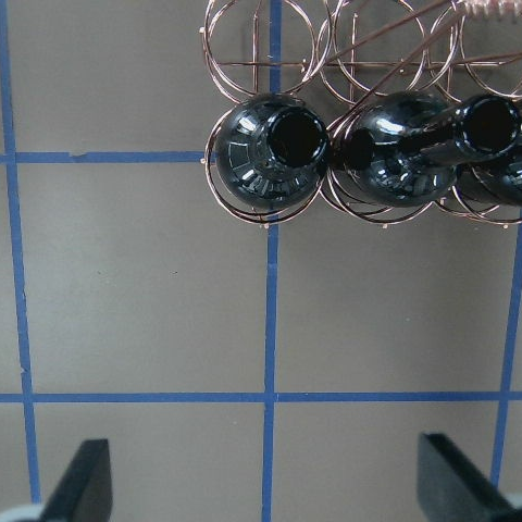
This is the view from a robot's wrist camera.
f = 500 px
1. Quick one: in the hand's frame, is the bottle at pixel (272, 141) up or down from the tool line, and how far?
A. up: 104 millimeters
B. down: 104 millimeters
A. up: 104 millimeters
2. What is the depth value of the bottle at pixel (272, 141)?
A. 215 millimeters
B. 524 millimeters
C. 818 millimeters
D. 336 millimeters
A. 215 millimeters
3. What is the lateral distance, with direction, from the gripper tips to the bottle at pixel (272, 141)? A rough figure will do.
Right: 9 millimeters
